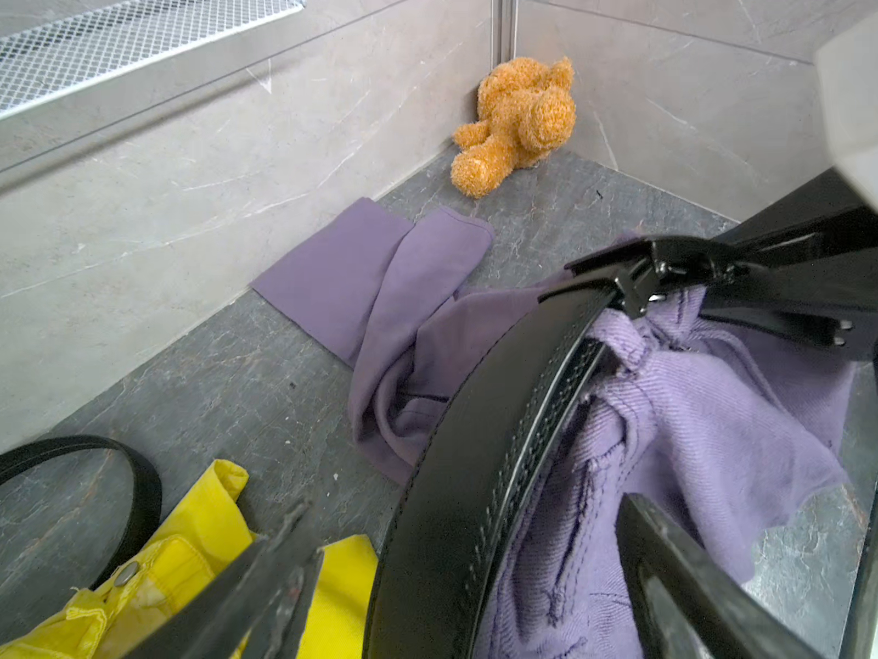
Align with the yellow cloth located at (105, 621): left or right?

left

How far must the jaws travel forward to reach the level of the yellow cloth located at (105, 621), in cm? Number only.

7.4

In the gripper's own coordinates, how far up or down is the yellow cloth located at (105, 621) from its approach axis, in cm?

down: 20.1

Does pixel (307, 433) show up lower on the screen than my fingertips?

no

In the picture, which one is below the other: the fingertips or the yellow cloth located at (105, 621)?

the yellow cloth located at (105, 621)

